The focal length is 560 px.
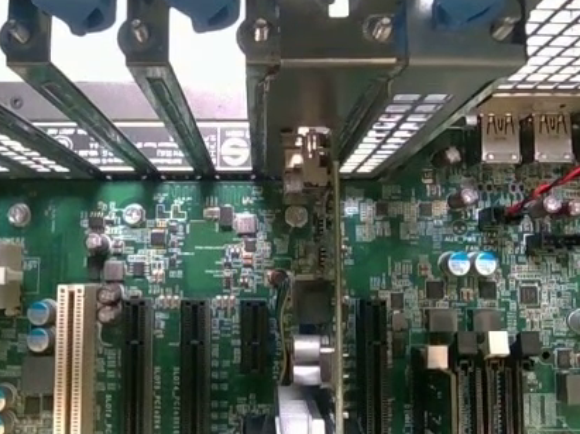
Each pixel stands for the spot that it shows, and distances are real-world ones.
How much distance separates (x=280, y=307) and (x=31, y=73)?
12.4 centimetres

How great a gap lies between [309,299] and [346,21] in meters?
0.074

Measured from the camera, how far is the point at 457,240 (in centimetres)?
20.4

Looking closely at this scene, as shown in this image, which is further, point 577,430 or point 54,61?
point 577,430

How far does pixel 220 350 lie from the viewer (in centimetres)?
19.5

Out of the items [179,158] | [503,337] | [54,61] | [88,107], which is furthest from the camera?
[179,158]

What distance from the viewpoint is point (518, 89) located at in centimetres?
17.4

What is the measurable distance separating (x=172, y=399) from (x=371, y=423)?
70 millimetres

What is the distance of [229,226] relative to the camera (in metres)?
0.200

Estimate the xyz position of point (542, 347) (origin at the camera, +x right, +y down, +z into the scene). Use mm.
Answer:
(90, 47, 201)

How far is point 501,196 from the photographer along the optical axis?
0.679 ft

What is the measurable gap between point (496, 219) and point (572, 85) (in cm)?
4.9

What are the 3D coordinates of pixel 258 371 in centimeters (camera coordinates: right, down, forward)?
(-1.1, 5.3, 19.1)

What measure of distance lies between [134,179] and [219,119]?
38mm

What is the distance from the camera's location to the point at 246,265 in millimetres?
199

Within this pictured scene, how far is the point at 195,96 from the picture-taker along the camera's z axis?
0.201m

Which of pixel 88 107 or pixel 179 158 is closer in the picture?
pixel 88 107

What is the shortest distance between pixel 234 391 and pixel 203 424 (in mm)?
16

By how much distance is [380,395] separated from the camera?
19.4 cm

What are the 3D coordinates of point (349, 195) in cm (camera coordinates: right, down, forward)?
(2.1, -0.8, 20.5)

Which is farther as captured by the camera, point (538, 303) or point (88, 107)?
point (538, 303)

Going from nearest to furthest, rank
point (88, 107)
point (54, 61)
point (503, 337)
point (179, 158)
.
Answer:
point (54, 61)
point (88, 107)
point (503, 337)
point (179, 158)

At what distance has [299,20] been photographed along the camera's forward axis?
0.094 metres
